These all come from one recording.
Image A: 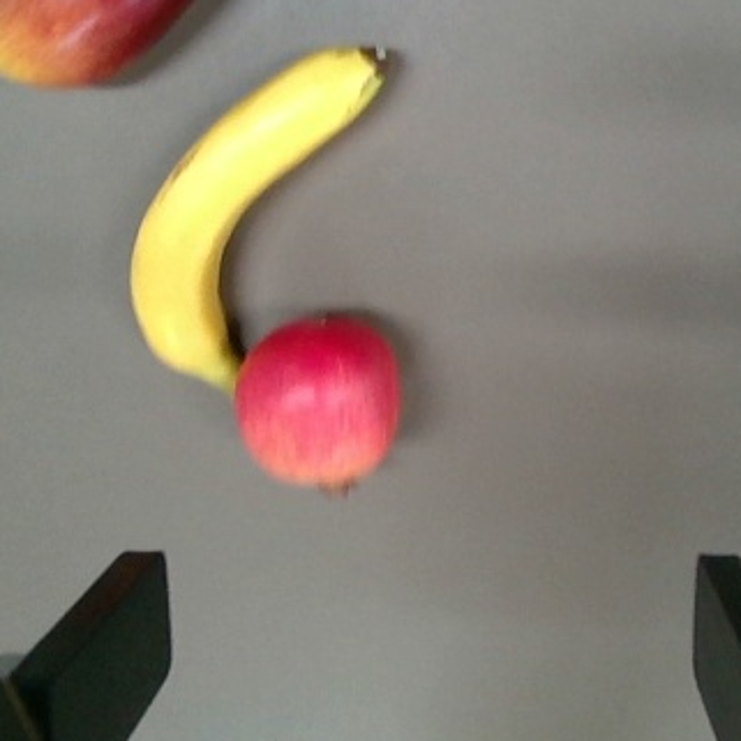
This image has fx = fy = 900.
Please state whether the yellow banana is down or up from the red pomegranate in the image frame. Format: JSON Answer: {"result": "up"}
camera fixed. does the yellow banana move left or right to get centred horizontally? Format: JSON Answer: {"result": "right"}
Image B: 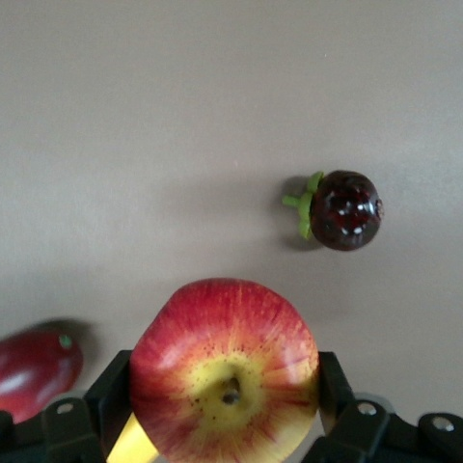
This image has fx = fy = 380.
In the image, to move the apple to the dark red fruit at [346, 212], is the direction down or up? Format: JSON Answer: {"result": "up"}
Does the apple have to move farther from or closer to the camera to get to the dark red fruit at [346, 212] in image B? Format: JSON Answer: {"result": "farther"}
